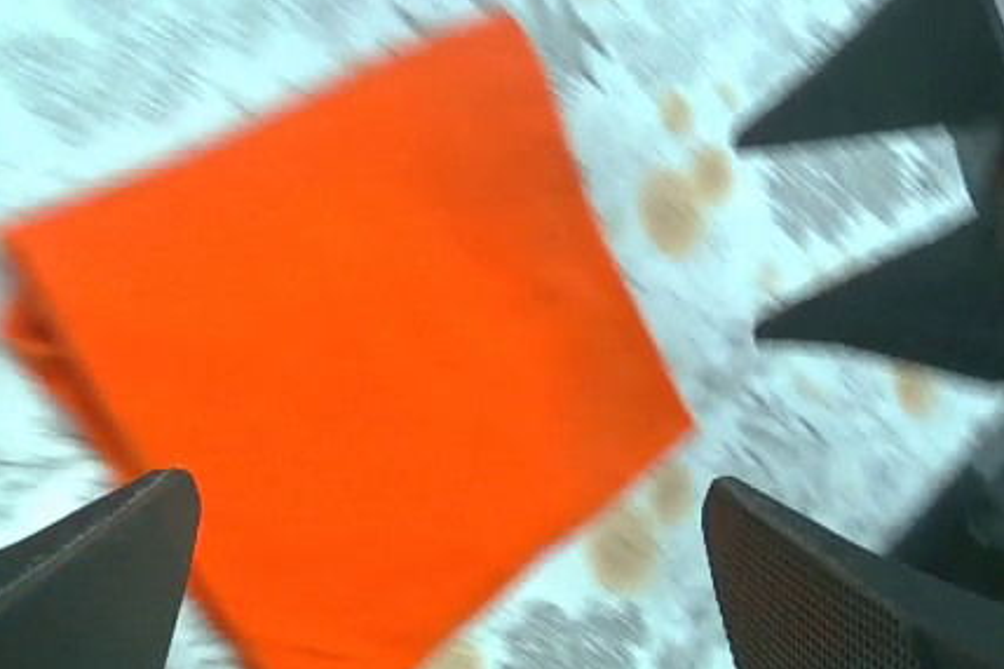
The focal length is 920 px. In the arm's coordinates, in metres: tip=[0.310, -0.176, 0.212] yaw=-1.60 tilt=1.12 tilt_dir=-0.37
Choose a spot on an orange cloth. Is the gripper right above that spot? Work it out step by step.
Orange cloth: pixel (357, 315)
Where the gripper would land: (114, 502)
Gap right in the image ≈ 0.081 m
Gap up in the image ≈ 0.070 m
Image right, in the arm's axes = (cos(yaw), sin(yaw)) = (cos(-1.60), sin(-1.60)) = (-0.029, -1.000)
Image up, in the arm's axes = (-sin(yaw), cos(yaw)) = (1.000, -0.029)
Move = gap right × image right + gap up × image up = 0.081 × (-0.029, -1.000) + 0.070 × (1.000, -0.029) = (0.068, -0.083) m
Target = tip + move = (0.310, -0.176) + (0.068, -0.083) = (0.378, -0.259) m
Distance to move = √(0.068² + (-0.083)²) = 0.107 m
Lined up (within 0.02 m)? 0.107 ≥ 0.02, so no
